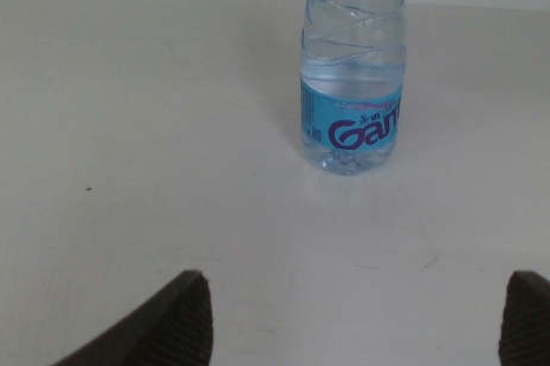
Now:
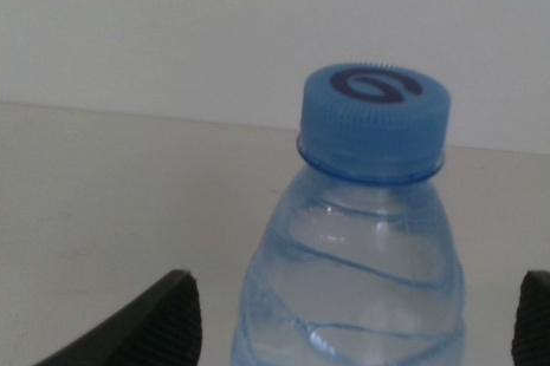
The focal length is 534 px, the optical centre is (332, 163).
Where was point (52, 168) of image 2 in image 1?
[150, 21]
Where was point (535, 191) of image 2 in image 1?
[486, 28]
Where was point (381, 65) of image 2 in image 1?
out of view
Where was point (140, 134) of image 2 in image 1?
[202, 1]
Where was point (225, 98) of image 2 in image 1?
out of view
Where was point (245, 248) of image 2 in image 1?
[288, 60]
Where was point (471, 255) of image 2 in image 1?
[435, 61]
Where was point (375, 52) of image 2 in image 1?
out of view
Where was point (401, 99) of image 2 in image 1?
out of view
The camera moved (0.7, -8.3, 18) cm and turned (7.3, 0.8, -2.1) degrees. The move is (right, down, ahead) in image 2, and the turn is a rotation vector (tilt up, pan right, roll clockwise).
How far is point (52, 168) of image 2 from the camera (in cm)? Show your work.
In image 1: (150, 21)
Lens distortion: small
Corrected for the turn = (150, 21) rotated by (-7.3, -0.8, 2.1) degrees = (150, 85)
Shift in x = 150 - 52 = 98 px
Pixels from centre = 150 - 332 = -182 px
Depth = (focal length × move right - pixels from centre × move ahead) / shift = (534 × 0.7 - (-182) × 18) / 98 = (373.8 - (-3276)) / 98 = 3649.8 / 98 = 37.2 cm
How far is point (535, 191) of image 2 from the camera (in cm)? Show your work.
In image 1: (486, 28)
Lens distortion: small
Corrected for the turn = (486, 28) rotated by (-7.3, -0.8, 2.1) degrees = (478, 104)
Shift in y = 104 - 191 = -87 px
Pixels from centre = 104 - 163 = -59 px
Depth = (focal length × move down - pixels from centre × move ahead) / shift = (534 × (-8.3) - (-59) × 18) / (-87) = (-4432.2 - (-1062)) / (-87) = -3370.2 / (-87) = 38.7 cm
